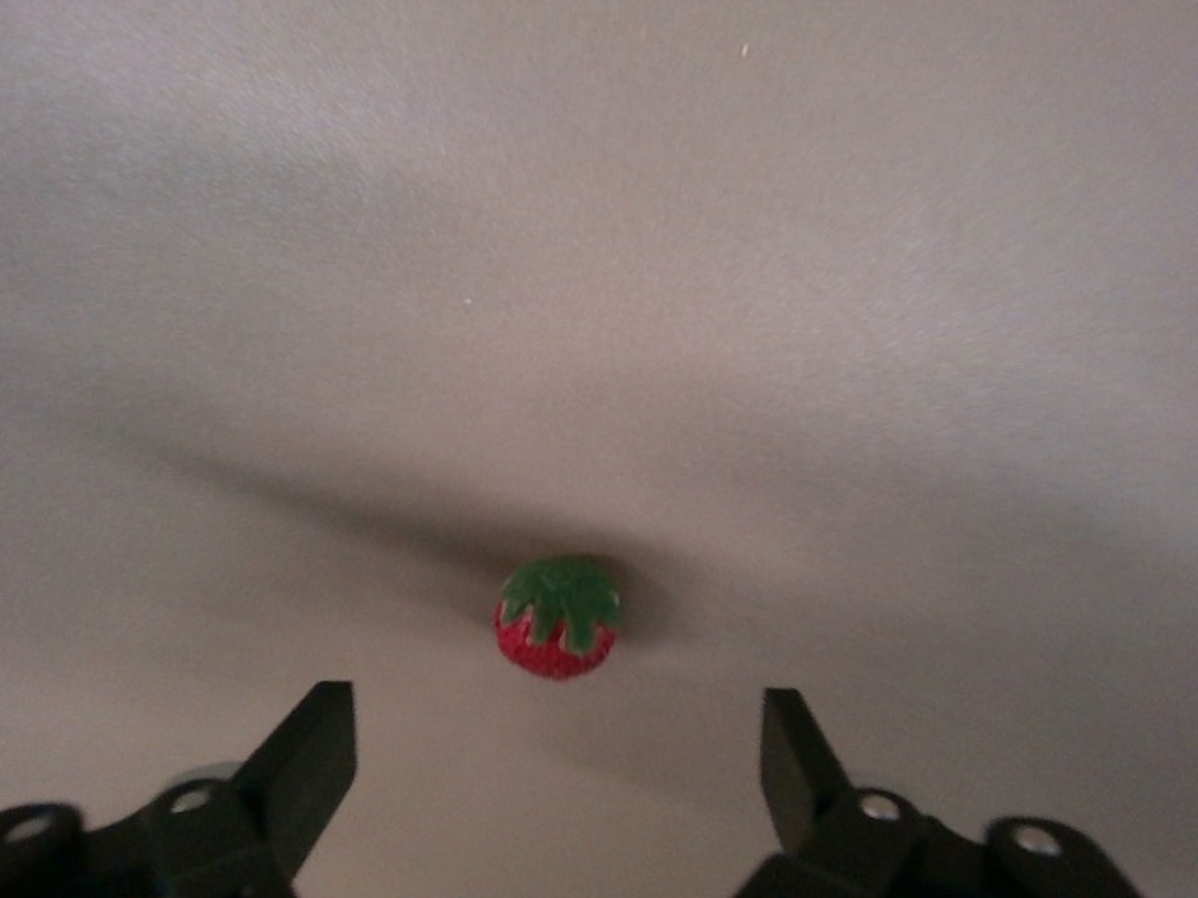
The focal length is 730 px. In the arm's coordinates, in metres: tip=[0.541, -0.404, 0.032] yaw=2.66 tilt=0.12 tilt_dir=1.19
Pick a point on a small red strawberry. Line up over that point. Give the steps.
Small red strawberry: pixel (558, 608)
Going straight down, the gripper lands at: (562, 687)
Offset right in the picture: about 0.000 m
Offset up in the picture: about 0.020 m
Picture right, in the arm's axes = (cos(yaw), sin(yaw)) = (cos(2.66), sin(2.66)) = (-0.886, 0.463)
Picture up, in the arm's axes = (-sin(yaw), cos(yaw)) = (-0.463, -0.886)
Move = offset right * picture right + offset up * picture up = 0.000 * (-0.886, 0.463) + 0.020 * (-0.463, -0.886) = (-0.009, -0.018) m
Goal = tip + move = (0.541, -0.404) + (-0.009, -0.018) = (0.532, -0.422) m
Distance to move = sqrt((-0.009)^2 + (-0.018)^2) = 0.02012 m
Lined up to begin with (within 0.02 m)? 0.02012 >= 0.02, so no
